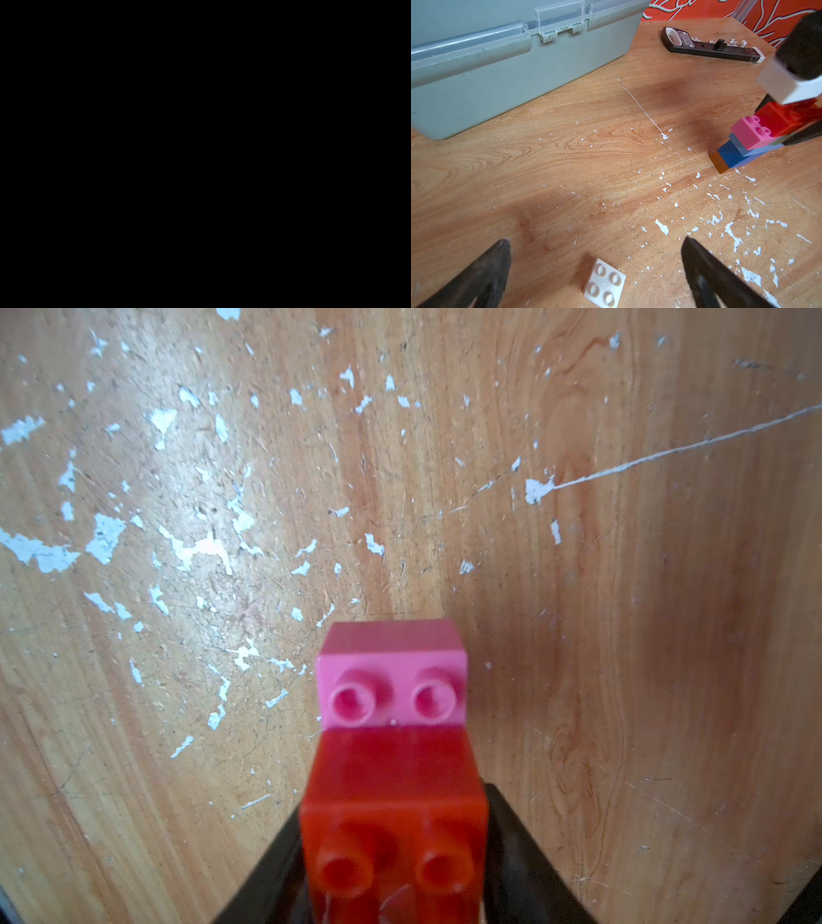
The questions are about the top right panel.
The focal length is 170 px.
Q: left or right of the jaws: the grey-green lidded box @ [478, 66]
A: Left
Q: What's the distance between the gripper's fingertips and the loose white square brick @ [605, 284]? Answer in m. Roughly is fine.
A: ~0.10 m
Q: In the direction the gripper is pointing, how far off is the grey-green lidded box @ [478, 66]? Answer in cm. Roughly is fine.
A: ~15 cm
